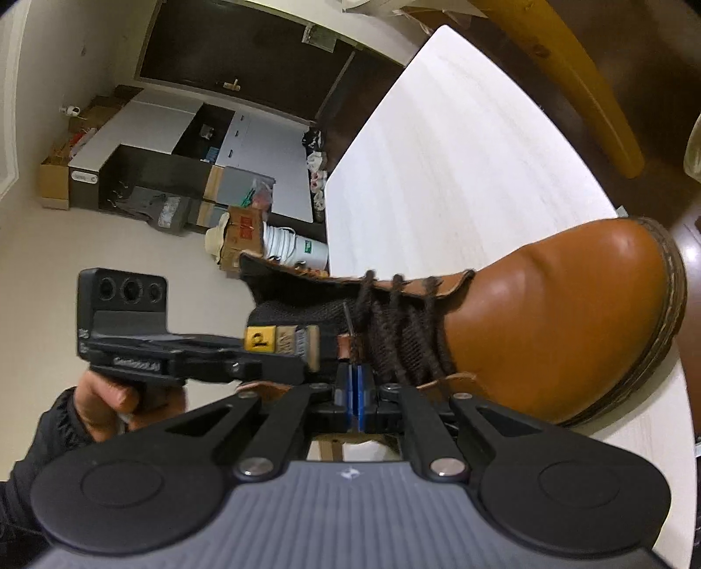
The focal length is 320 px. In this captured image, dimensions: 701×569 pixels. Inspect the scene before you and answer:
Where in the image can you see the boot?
(556, 324)

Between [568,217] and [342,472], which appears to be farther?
[568,217]

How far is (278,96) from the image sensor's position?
2872mm

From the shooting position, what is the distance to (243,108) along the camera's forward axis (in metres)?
2.771

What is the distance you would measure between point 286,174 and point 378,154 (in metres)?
2.140

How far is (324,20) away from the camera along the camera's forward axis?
4.336ft

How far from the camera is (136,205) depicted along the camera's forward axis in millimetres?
1905

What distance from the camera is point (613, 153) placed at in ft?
1.800

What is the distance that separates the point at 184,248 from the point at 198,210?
36.1cm

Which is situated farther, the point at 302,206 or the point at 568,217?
the point at 302,206

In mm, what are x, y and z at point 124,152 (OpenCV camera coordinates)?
(-1665, -1035, 1795)

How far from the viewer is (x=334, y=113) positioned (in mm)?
2630

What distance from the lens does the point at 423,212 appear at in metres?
0.393

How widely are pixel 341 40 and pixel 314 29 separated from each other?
52.8 cm

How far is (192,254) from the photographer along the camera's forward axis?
198.5 centimetres

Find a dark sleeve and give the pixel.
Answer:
(40,443)

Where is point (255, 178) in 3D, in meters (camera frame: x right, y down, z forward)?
(-0.707, -0.845, 2.219)

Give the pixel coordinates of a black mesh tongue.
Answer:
[307, 313]

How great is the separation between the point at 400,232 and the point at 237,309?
1.697 m

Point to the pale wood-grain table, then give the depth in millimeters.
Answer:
[437,174], 378 millimeters

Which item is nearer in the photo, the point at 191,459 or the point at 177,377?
the point at 191,459
